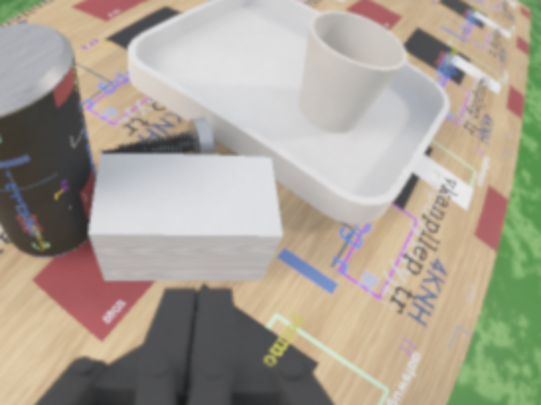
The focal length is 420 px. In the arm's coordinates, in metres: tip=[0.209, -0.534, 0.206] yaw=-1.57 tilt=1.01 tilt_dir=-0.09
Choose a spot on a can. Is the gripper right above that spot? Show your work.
Can: pixel (22, 133)
Going straight down, the gripper lands at: (188, 389)
Error right in the image ≈ -0.073 m
Error up in the image ≈ 0.074 m
Image right, in the arm's axes = (cos(yaw), sin(yaw)) = (cos(-1.57), sin(-1.57)) = (0.001, -1.000)
Image up, in the arm's axes = (-sin(yaw), cos(yaw)) = (1.000, 0.001)
Move = error right × image right + error up × image up = -0.073 × (0.001, -1.000) + 0.074 × (1.000, 0.001) = (0.074, 0.073) m
Target = tip + move = (0.209, -0.534) + (0.074, 0.073) = (0.283, -0.461) m
Length of the move = √(0.074² + 0.073²) = 0.104 m
Lined up (within 0.02 m)? 0.104 ≥ 0.02, so no
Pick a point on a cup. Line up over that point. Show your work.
Cup: pixel (344, 80)
Going straight down, the gripper lands at: (188, 389)
Error right in the image ≈ 0.092 m
Error up in the image ≈ 0.187 m
Image right, in the arm's axes = (cos(yaw), sin(yaw)) = (cos(-1.57), sin(-1.57)) = (0.001, -1.000)
Image up, in the arm's axes = (-sin(yaw), cos(yaw)) = (1.000, 0.001)
Move = error right × image right + error up × image up = 0.092 × (0.001, -1.000) + 0.187 × (1.000, 0.001) = (0.187, -0.092) m
Target = tip + move = (0.209, -0.534) + (0.187, -0.092) = (0.396, -0.626) m
Length of the move = √(0.187² + (-0.092)²) = 0.208 m
Already lined up (within 0.02 m)? 0.208 ≥ 0.02, so no
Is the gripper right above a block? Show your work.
Block: pixel (184, 218)
Going straight down, the gripper lands at: (188, 389)
Error right in the image ≈ -0.006 m
Error up in the image ≈ 0.072 m
Image right, in the arm's axes = (cos(yaw), sin(yaw)) = (cos(-1.57), sin(-1.57)) = (0.001, -1.000)
Image up, in the arm's axes = (-sin(yaw), cos(yaw)) = (1.000, 0.001)
Move = error right × image right + error up × image up = -0.006 × (0.001, -1.000) + 0.072 × (1.000, 0.001) = (0.072, 0.006) m
Target = tip + move = (0.209, -0.534) + (0.072, 0.006) = (0.281, -0.528) m
Length of the move = √(0.072² + 0.006²) = 0.072 m
Lined up (within 0.02 m)? 0.072 ≥ 0.02, so no
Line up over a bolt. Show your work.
Bolt: pixel (174, 143)
Going straight down, the gripper lands at: (188, 389)
Error right in the image ≈ -0.016 m
Error up in the image ≈ 0.151 m
Image right, in the arm's axes = (cos(yaw), sin(yaw)) = (cos(-1.57), sin(-1.57)) = (0.001, -1.000)
Image up, in the arm's axes = (-sin(yaw), cos(yaw)) = (1.000, 0.001)
Move = error right × image right + error up × image up = -0.016 × (0.001, -1.000) + 0.151 × (1.000, 0.001) = (0.151, 0.016) m
Target = tip + move = (0.209, -0.534) + (0.151, 0.016) = (0.360, -0.518) m
Length of the move = √(0.151² + 0.016²) = 0.152 m
Already lined up (within 0.02 m)? 0.152 ≥ 0.02, so no
